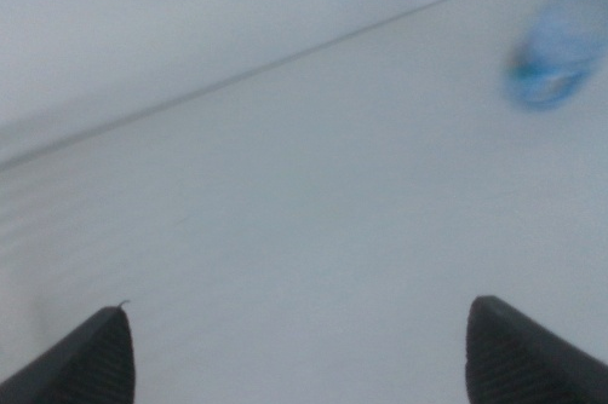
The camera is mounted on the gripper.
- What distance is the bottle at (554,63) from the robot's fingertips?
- It's 41.6cm.
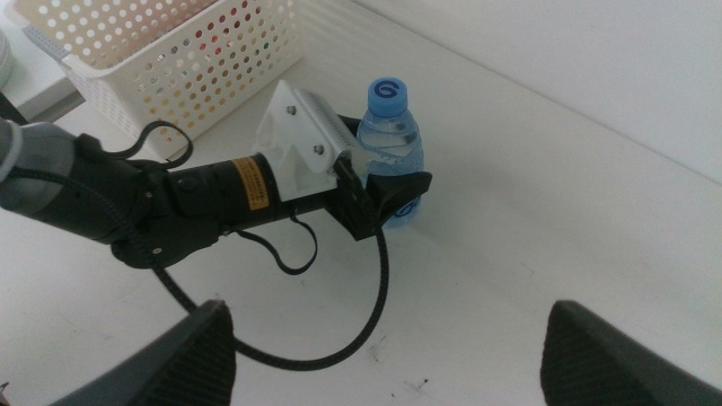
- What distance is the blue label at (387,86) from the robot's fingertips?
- It's 31.0cm.
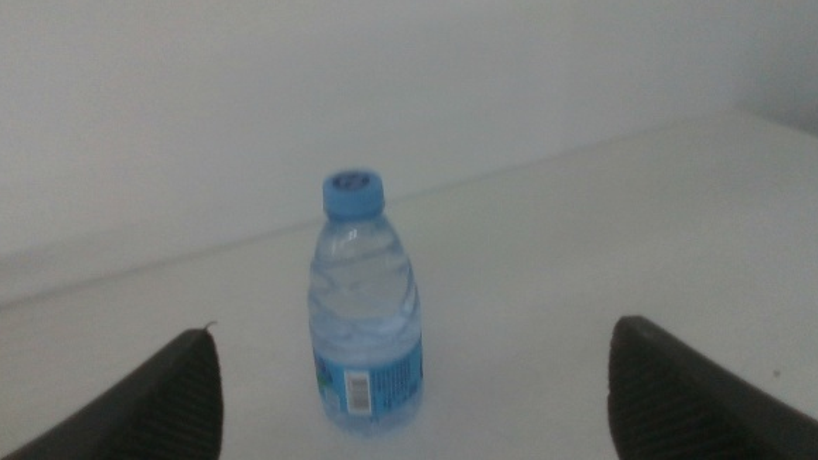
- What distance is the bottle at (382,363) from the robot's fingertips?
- It's 25.5cm.
